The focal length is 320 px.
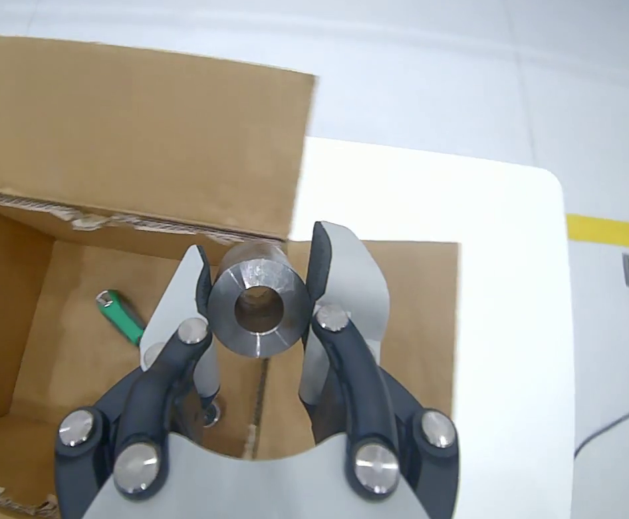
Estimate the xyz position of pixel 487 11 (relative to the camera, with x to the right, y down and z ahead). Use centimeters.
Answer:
(78.8, -111.0, 138.5)

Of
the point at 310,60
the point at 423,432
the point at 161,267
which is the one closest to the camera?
the point at 423,432

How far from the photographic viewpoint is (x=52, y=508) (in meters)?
0.227

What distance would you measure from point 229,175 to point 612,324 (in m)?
1.436

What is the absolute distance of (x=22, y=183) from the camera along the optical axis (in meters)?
0.219

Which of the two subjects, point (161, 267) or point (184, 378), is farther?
point (161, 267)

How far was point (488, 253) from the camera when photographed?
46.6cm

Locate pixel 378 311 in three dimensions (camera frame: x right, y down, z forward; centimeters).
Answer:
(1.9, 1.6, 10.0)

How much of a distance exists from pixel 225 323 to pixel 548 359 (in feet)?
1.622

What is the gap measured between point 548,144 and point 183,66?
1531 millimetres

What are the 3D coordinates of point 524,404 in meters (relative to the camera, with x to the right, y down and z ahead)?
(0.261, 0.181, 0.439)

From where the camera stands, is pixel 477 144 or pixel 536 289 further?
pixel 477 144

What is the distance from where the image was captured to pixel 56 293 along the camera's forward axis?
1.177 feet

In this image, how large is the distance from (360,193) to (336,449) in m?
0.408

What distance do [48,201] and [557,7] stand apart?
218.4 cm

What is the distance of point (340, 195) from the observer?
446mm

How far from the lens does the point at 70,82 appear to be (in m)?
0.194

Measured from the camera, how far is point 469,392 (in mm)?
431

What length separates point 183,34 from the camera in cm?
113.3

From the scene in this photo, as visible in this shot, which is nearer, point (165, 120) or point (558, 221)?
point (165, 120)

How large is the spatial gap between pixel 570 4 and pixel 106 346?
7.543ft

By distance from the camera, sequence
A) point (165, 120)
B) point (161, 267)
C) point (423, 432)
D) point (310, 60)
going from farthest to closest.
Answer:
point (310, 60)
point (161, 267)
point (165, 120)
point (423, 432)

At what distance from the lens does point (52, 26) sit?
3.377 feet
